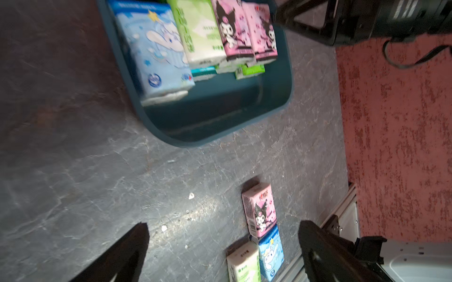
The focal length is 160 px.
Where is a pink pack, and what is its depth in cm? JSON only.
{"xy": [258, 197], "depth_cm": 26.5}
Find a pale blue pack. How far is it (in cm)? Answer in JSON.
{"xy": [156, 57], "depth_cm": 13.8}
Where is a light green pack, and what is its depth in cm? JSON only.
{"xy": [193, 14], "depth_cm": 16.5}
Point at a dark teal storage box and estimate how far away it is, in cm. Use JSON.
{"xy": [225, 103], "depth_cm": 25.6}
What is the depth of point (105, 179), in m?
0.167
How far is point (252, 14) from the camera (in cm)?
21.8
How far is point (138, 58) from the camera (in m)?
0.132
